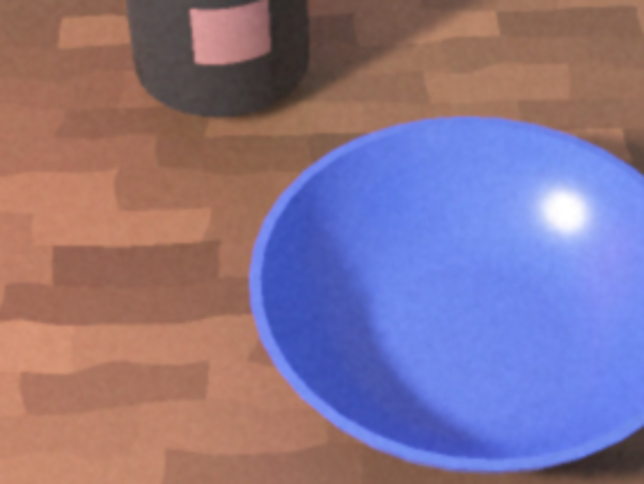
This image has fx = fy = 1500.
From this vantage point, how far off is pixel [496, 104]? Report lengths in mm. 505
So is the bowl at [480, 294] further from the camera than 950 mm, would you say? No.
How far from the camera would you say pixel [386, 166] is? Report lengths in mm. 452
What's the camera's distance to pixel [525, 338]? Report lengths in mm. 433
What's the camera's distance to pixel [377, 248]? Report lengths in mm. 451
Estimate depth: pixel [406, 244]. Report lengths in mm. 454
